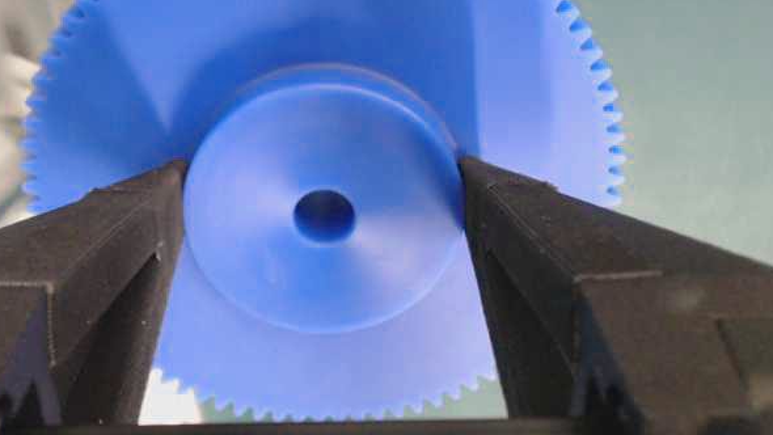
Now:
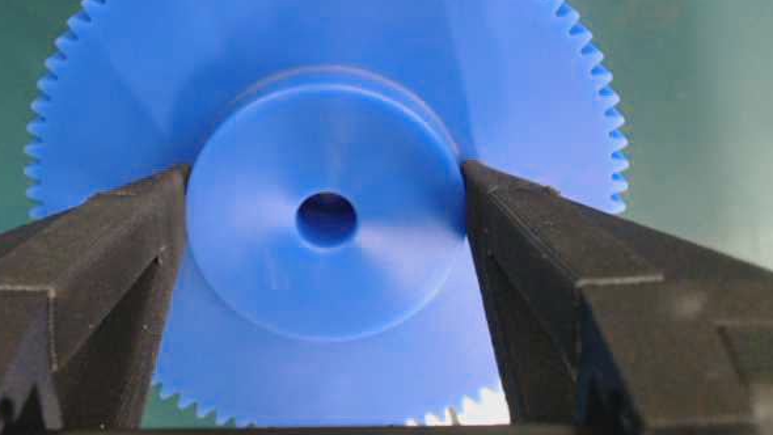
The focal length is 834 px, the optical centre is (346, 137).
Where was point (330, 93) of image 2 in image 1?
moved
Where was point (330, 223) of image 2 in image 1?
moved
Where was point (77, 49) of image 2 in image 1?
moved
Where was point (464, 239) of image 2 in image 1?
moved
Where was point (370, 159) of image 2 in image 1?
moved
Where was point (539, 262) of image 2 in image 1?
on the gripper
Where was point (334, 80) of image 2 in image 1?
moved
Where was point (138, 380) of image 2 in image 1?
on the gripper
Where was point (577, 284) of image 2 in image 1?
on the gripper
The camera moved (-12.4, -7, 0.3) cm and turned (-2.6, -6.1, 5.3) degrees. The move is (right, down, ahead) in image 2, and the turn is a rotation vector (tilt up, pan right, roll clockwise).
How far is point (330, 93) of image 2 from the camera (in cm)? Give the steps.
In image 1: it moved, so can't triangulate
Estimated depth ≈ 14.8 cm
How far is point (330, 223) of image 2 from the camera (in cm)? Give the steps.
In image 1: it moved, so can't triangulate
Estimated depth ≈ 16.2 cm
